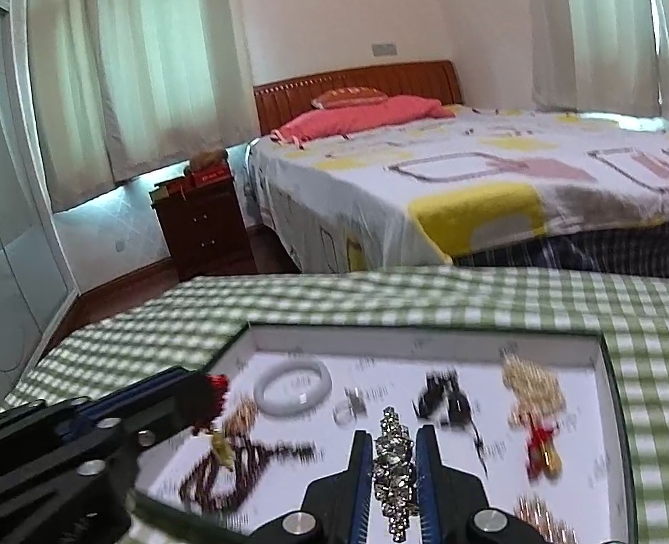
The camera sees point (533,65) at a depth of 6.0 ft.
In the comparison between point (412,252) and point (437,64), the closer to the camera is point (412,252).
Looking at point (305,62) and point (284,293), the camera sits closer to point (284,293).
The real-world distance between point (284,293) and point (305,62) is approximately 7.7 ft.
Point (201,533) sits 0.7 ft from the camera.
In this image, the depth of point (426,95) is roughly 8.7 ft.
